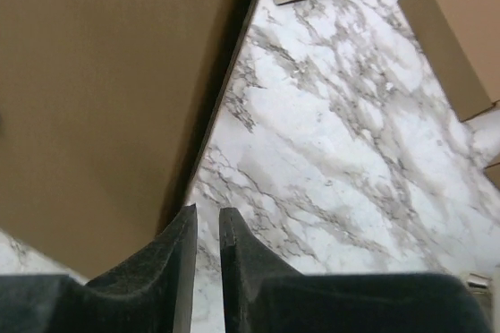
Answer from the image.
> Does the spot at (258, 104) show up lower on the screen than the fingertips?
no
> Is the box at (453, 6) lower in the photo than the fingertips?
no
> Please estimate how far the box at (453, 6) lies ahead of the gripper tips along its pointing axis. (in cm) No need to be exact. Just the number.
32
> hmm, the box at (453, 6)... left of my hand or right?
right
